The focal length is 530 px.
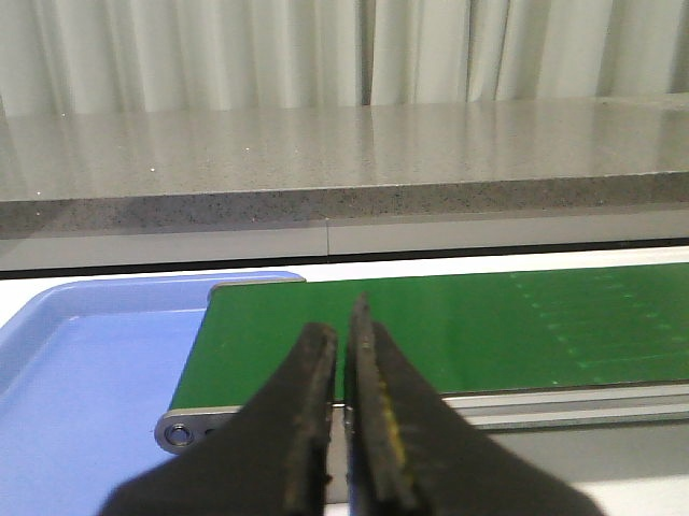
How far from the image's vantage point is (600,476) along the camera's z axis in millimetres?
339

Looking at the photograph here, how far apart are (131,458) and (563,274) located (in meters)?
0.356

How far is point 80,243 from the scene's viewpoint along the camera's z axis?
61.2 centimetres

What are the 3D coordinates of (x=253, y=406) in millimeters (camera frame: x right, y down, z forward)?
(-14, 26, 80)

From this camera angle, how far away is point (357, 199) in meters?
0.605

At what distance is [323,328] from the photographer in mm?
112

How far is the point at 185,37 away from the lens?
110.3cm

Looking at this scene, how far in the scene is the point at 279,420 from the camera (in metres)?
0.075

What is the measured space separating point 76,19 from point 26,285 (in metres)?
0.700

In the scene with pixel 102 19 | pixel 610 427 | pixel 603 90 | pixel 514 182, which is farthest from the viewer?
pixel 603 90

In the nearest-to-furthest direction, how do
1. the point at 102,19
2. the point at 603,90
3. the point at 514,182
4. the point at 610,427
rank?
the point at 610,427
the point at 514,182
the point at 102,19
the point at 603,90

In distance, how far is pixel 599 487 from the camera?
0.334m

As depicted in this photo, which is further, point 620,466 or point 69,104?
point 69,104

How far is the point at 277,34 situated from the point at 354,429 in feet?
3.648

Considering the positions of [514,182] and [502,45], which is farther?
[502,45]

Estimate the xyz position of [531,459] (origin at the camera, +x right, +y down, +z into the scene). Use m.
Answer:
(0.118, 0.143, 0.337)

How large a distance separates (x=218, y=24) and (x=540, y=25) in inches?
26.79

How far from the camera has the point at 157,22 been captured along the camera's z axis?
3.542ft

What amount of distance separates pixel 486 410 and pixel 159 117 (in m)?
0.951

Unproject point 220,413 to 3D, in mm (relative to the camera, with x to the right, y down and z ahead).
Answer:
(-72, 104, 307)

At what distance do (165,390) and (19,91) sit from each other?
96.4 centimetres

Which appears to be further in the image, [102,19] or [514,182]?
[102,19]

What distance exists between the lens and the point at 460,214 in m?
0.615
